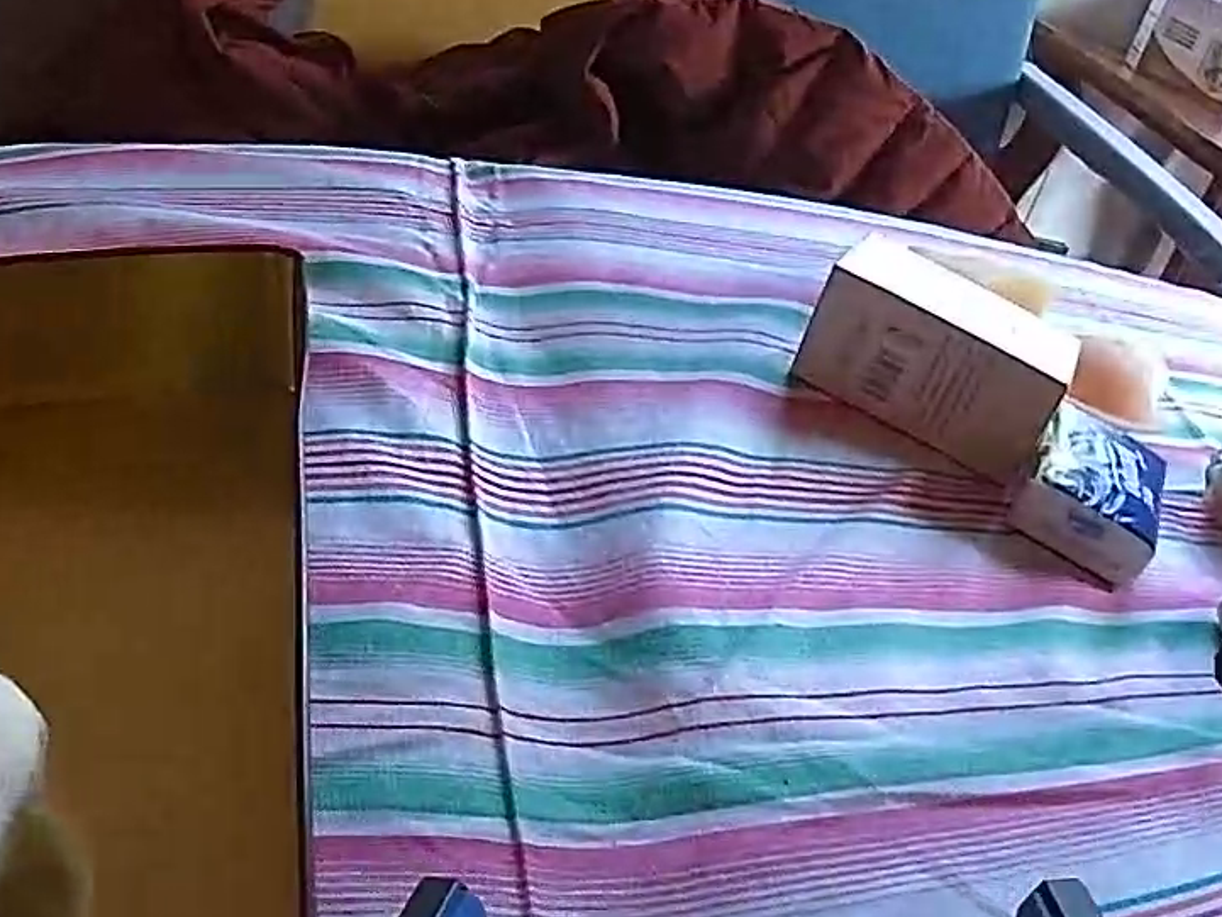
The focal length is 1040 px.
Rotating the image by a half turn, which half holds the white box near (907, 338), left or right? Answer: Left.
Going by the picture, should the gold box near (51, 446) be shifted left or right to make it more off-centre? Answer: Left.
